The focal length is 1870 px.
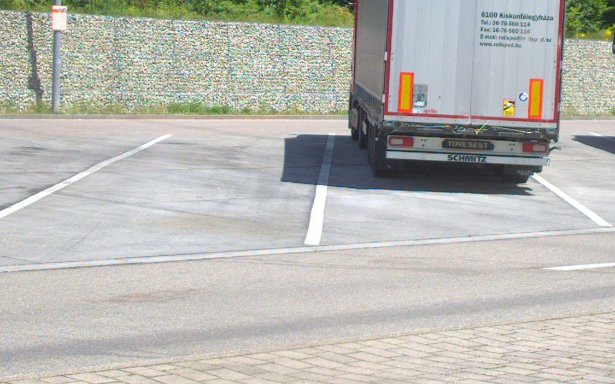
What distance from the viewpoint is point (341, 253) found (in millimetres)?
18513

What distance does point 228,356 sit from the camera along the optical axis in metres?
10.4

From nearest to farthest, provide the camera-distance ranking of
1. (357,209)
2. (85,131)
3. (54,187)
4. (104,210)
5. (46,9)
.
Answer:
(104,210), (357,209), (54,187), (85,131), (46,9)

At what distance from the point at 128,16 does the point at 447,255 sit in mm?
33595

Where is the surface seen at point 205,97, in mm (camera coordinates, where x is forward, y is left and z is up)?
(51862, 2824, 2605)

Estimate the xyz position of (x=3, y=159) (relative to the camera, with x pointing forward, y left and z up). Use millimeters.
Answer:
(29442, 4757, 504)

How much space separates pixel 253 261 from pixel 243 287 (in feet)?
7.48

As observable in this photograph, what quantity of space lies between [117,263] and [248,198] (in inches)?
290

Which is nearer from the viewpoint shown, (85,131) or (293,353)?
(293,353)

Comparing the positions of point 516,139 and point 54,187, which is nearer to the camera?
point 54,187

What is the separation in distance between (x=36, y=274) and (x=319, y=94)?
3925cm

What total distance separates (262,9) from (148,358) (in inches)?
1833

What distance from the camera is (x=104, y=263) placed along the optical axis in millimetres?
16920

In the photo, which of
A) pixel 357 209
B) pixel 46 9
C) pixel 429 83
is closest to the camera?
pixel 357 209

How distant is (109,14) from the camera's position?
49.9m

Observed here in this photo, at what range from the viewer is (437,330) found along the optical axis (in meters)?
11.9

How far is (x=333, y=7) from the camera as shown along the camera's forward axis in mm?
58492

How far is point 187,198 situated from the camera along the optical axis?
78.1 ft

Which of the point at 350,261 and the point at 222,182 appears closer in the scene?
the point at 350,261

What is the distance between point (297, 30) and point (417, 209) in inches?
1242

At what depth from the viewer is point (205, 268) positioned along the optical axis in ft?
53.7

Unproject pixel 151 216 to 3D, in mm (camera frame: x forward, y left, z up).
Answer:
(21395, 1771, -269)

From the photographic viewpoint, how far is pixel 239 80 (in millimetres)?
52897
